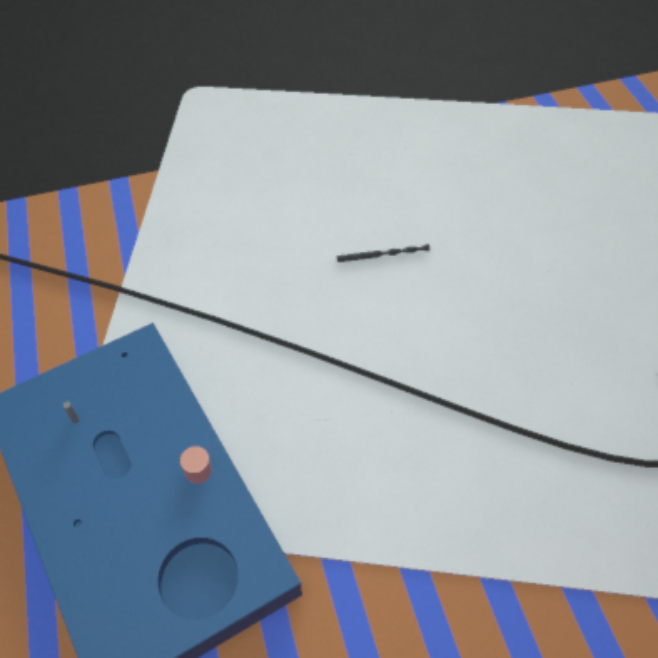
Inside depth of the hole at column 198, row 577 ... 11 mm
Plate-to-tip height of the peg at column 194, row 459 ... 16 mm
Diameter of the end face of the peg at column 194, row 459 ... 17 mm
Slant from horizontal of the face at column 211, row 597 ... 0 degrees
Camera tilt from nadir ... 34 degrees
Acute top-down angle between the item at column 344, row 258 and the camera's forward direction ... 79 degrees
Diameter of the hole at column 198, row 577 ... 45 mm
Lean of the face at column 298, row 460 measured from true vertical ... 90 degrees
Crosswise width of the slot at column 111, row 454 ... 17 mm
